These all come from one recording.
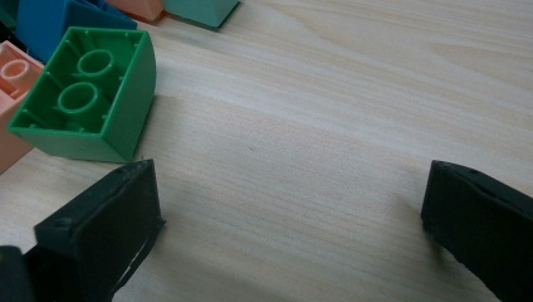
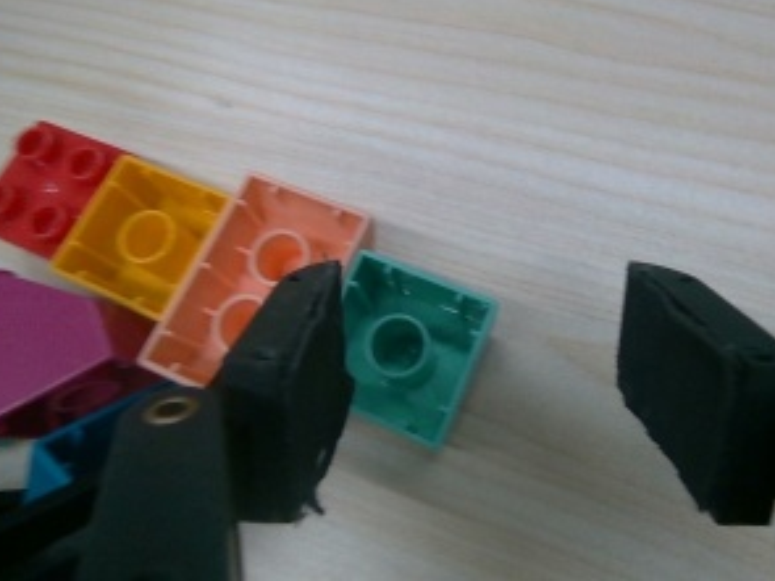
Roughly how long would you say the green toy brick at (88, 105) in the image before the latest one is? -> About 5.2 cm
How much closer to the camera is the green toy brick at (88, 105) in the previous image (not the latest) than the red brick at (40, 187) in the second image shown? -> 4.7 cm
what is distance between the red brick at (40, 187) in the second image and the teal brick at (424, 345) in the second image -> About 10.3 cm
